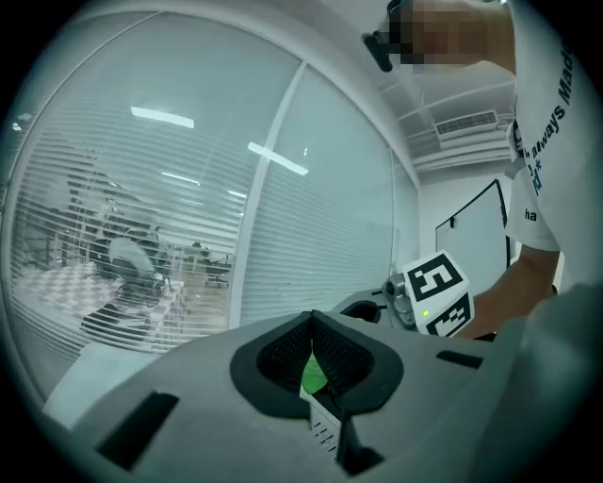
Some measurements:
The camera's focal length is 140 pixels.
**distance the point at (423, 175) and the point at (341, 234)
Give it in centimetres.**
236.6 centimetres

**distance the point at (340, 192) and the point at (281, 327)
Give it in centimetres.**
70.3 centimetres

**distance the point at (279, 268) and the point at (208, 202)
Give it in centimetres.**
31.2 centimetres

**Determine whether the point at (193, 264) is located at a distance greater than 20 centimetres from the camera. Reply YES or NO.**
YES

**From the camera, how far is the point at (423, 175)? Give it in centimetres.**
184.6 centimetres

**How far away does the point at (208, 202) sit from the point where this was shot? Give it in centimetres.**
35.6 centimetres

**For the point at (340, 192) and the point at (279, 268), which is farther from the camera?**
the point at (340, 192)

